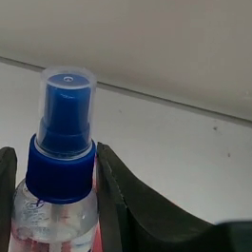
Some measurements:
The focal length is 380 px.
viewer distance to the surface at x=38, y=33 ... 52.8cm
the surface at x=231, y=126 camera depth ... 54.2cm
the surface at x=246, y=19 distance from viewpoint ... 46.4cm
estimated 3D distance, the surface at x=23, y=28 to the surface at x=246, y=19 ... 29.8cm
depth of the surface at x=146, y=135 ... 49.9cm
the surface at x=151, y=36 depth estimate ... 50.1cm
